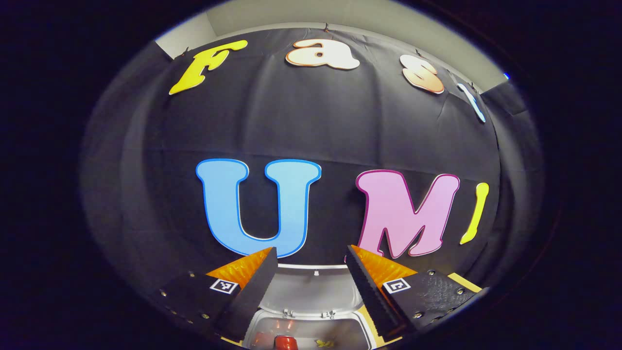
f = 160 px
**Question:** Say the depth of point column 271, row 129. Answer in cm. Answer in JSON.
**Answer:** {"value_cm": 36.7}

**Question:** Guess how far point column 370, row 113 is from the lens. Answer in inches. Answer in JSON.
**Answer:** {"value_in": 14.7}

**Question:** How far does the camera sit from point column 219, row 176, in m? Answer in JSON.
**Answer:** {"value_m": 0.353}

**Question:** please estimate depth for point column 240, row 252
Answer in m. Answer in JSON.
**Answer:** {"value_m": 0.365}

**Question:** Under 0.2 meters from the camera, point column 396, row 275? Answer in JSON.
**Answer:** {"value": true}

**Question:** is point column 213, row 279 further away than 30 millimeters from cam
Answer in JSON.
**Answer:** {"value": true}

